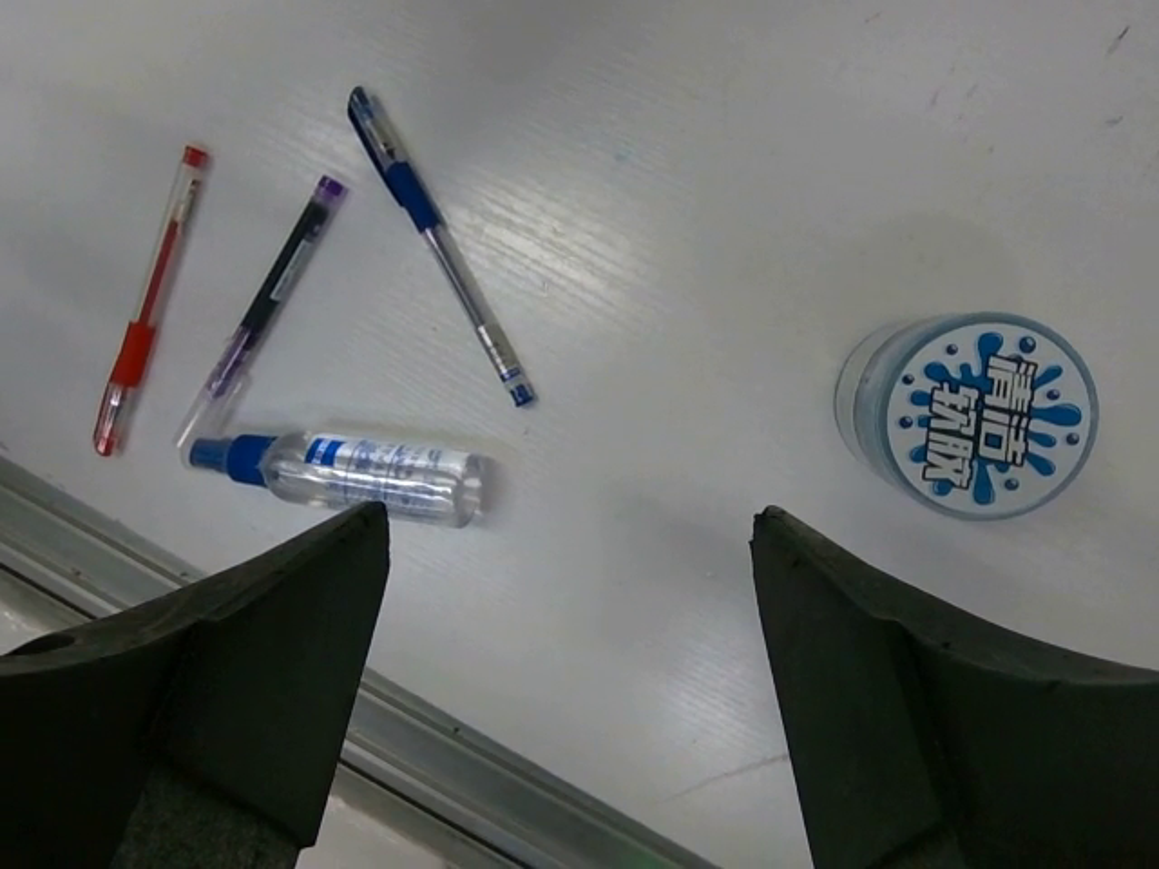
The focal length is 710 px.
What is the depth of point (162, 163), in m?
0.319
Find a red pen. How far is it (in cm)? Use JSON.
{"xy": [131, 366], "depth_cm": 32.7}
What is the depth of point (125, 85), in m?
0.317
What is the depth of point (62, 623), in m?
0.359
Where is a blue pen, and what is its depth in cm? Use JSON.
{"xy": [368, 116], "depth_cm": 29.6}
